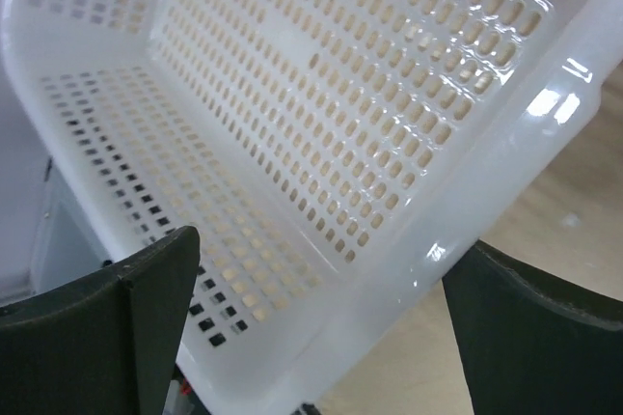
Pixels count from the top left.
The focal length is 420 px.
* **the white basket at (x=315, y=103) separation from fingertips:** 5.7 inches
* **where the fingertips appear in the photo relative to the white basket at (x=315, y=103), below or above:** below
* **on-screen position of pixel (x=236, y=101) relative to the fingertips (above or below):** above
